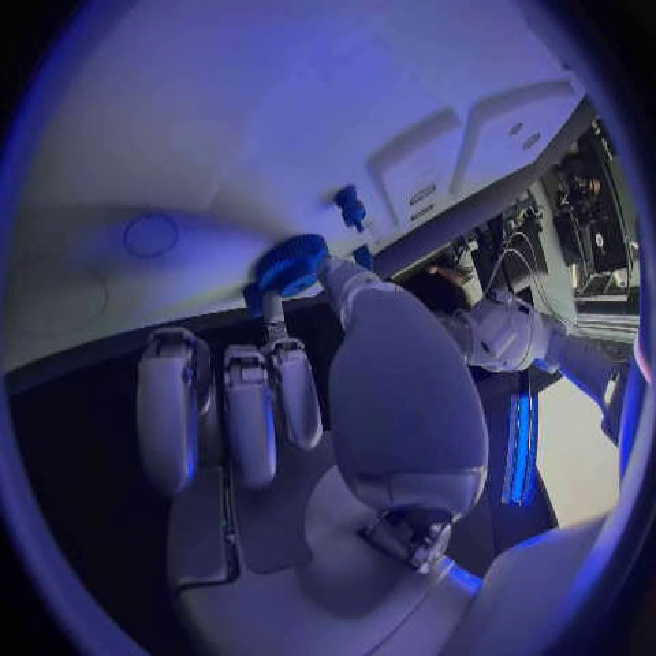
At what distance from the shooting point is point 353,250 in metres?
0.20

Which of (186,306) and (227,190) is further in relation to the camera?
(186,306)

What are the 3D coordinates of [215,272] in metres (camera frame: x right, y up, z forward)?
(-0.072, 0.030, 0.109)

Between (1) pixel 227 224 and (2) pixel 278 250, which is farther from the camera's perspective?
(2) pixel 278 250

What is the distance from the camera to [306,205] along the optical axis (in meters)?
0.10

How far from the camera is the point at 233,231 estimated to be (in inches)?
3.37

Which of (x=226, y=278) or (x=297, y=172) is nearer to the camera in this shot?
(x=297, y=172)

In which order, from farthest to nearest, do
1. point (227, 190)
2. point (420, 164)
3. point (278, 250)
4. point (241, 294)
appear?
point (241, 294), point (278, 250), point (420, 164), point (227, 190)

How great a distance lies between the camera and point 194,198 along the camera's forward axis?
0.06m

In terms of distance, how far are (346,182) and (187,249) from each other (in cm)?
9.0

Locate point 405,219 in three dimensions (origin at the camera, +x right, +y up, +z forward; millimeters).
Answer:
(78, 82, 153)

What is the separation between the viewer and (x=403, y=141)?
0.07 m

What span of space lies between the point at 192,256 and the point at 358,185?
10.0 cm

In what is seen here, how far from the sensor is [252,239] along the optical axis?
101mm

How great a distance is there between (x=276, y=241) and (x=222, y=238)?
3.9 cm

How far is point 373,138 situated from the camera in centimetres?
6.6

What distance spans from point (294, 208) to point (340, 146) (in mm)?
38

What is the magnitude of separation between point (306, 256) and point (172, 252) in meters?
0.08

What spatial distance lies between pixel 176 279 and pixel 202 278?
0.02m

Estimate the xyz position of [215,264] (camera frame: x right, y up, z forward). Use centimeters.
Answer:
(-6.7, 3.2, 10.1)

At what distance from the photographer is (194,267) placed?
3.59 inches

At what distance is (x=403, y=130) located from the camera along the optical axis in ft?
0.21

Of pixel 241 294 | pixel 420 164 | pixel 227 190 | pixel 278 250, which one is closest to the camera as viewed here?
pixel 227 190
